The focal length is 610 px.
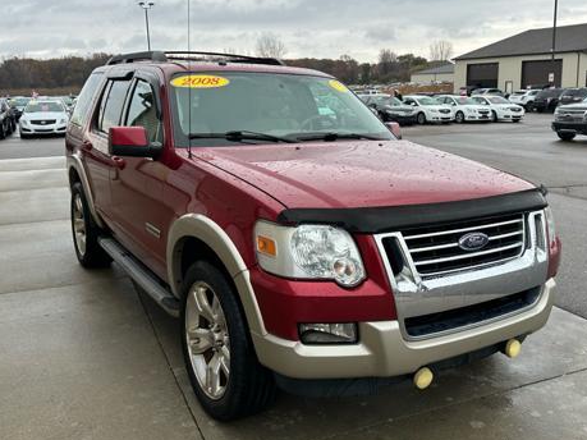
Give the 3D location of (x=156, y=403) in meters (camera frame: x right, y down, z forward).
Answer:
(-0.75, 1.00, 3.40)

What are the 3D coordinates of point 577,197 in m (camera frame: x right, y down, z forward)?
(4.45, -0.35, 9.37)

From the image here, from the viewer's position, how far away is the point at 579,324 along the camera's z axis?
438 centimetres

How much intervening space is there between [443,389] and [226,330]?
137 cm

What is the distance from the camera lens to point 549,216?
3221 millimetres

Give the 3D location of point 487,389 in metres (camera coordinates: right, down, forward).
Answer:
(1.12, 0.97, 3.49)

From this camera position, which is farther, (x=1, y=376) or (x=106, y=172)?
(x=106, y=172)

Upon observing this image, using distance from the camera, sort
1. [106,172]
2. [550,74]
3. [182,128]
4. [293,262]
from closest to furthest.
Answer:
[293,262] → [182,128] → [106,172] → [550,74]

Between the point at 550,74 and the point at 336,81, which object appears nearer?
the point at 336,81

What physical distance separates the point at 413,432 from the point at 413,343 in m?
0.76

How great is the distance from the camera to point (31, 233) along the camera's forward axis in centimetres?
739

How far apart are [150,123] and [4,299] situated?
2160 mm

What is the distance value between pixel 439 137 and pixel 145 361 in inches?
792

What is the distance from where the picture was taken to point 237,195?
283 cm

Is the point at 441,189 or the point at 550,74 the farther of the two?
the point at 550,74

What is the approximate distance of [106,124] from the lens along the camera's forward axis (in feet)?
16.4

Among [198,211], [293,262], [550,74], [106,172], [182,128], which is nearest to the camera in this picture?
[293,262]

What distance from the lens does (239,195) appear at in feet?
9.23

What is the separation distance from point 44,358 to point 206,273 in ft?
5.34

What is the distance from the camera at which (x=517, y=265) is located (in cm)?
289

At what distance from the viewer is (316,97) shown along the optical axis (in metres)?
4.40

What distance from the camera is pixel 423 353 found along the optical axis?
2.59 m

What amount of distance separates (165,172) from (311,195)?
1.25 meters
